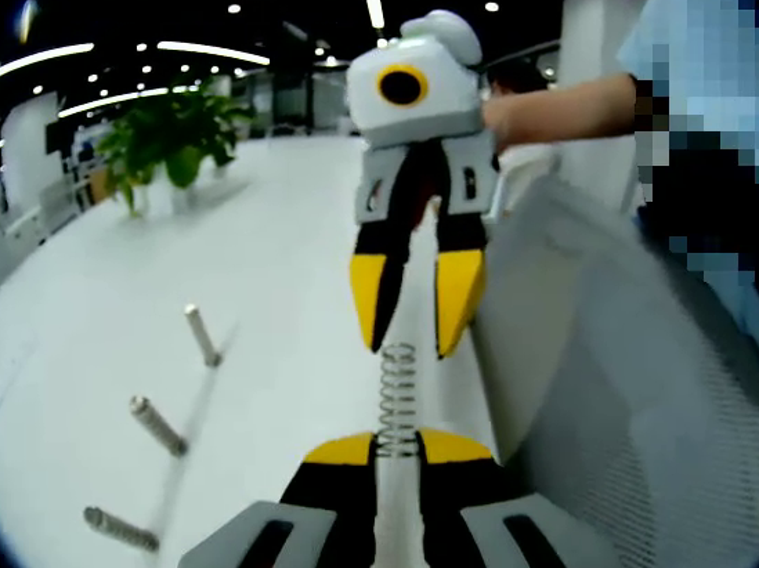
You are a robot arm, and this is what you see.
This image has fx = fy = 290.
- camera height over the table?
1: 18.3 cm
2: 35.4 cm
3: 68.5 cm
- 1
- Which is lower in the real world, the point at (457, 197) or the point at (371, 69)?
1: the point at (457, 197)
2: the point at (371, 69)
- 1
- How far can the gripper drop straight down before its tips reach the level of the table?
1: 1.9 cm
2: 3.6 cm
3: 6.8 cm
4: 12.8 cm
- 3
